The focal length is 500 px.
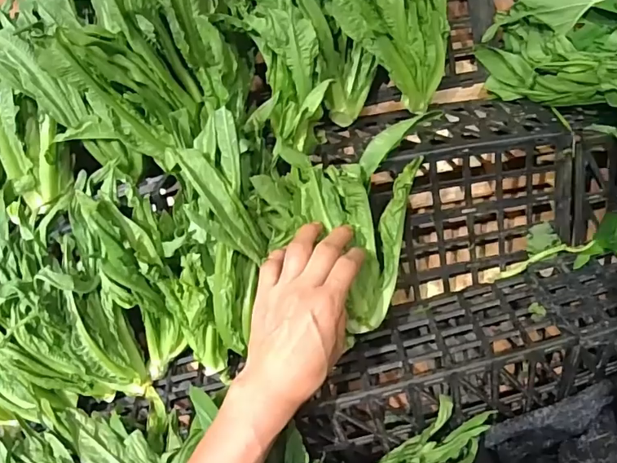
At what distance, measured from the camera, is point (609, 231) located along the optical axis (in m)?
0.459

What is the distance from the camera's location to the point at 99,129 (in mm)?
419

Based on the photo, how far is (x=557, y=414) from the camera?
40.7 cm

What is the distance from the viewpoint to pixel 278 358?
0.346 m

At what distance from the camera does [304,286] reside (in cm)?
36.7

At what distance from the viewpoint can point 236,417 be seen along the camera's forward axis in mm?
332

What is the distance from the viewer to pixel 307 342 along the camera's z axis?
1.149ft

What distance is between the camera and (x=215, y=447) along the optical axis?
32.3 cm
